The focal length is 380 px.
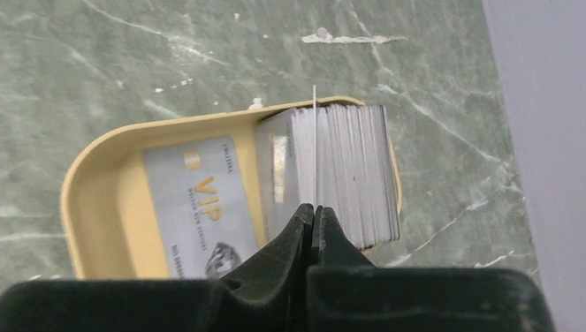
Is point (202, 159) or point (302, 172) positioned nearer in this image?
point (302, 172)

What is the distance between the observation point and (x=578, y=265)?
1.153 ft

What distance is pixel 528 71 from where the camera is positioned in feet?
1.175

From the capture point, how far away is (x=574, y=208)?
0.344m

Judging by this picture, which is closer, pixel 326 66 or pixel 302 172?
pixel 302 172

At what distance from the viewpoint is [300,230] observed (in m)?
0.114

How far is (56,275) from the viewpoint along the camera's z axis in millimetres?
212

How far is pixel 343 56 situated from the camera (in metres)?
0.300

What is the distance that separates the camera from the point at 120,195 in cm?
22.4

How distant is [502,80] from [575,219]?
15.7 cm

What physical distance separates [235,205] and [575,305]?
36.5 cm

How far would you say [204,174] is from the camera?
24.3 centimetres

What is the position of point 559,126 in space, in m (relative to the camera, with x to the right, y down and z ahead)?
(0.256, -0.038, 0.343)

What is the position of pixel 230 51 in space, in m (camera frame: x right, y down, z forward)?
(-0.041, -0.076, 0.262)

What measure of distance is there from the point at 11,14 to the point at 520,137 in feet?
1.380

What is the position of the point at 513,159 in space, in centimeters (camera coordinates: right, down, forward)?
(23.1, -0.7, 38.0)

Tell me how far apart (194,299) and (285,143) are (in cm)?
18.8

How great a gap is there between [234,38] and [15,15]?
4.59 inches

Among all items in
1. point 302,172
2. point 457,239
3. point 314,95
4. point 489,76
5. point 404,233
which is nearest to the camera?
point 302,172

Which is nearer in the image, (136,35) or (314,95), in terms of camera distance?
(136,35)

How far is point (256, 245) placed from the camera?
0.251 m

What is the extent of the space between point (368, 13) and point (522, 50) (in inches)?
6.79

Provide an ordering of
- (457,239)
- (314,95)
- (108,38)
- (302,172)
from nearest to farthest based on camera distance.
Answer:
1. (302,172)
2. (108,38)
3. (314,95)
4. (457,239)
